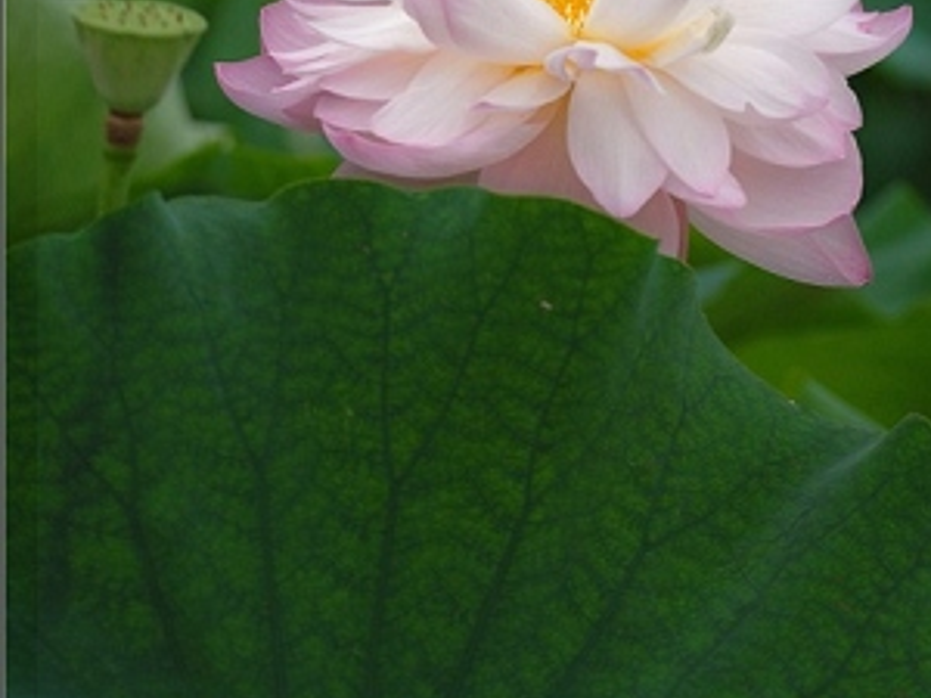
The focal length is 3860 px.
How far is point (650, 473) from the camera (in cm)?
137.4
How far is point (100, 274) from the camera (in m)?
1.392
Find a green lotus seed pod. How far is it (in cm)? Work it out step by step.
Pixel: (134, 48)
Endpoints: (91, 72), (200, 17)
Span in the image = sqrt((200 - 91)^2 + (72 - 17)^2) = 122 px
Physical span ≈ 4.7 cm
Distance = focal length * physical span / span in the image = 3860 * 4.7 / 122 = 148.7 cm
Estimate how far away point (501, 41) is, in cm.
132.0
